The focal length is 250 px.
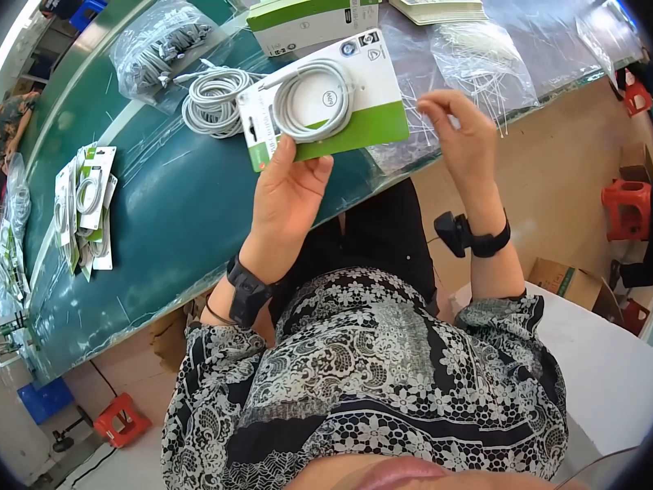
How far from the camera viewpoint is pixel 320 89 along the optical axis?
195mm

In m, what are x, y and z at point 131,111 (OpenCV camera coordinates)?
(-0.408, -0.281, 0.349)

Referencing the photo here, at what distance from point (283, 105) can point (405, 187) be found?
398 millimetres

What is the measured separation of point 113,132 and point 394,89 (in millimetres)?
575

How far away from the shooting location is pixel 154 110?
352mm

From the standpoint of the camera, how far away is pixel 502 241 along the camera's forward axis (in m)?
0.252

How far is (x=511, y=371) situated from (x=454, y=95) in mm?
276

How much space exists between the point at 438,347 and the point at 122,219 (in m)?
0.579

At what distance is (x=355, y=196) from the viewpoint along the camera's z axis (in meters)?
0.349

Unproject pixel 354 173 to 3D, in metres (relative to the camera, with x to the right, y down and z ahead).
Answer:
(0.040, -0.101, 0.343)

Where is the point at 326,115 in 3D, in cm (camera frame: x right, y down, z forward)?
(0.1, -11.6, 20.4)

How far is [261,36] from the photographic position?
0.901ft

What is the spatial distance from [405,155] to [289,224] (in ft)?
0.652

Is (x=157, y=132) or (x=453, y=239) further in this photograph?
(x=157, y=132)

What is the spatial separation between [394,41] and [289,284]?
0.506 metres

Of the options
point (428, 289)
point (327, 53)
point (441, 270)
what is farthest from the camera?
point (441, 270)

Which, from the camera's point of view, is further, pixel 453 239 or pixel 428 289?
pixel 428 289

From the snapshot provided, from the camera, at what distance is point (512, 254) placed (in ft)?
0.853

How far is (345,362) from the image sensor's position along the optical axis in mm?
229

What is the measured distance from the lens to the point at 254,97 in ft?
0.765

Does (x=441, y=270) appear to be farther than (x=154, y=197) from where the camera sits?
Yes

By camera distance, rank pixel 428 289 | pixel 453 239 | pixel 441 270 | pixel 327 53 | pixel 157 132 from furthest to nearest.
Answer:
1. pixel 441 270
2. pixel 428 289
3. pixel 157 132
4. pixel 453 239
5. pixel 327 53

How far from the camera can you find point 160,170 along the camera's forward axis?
0.369 m
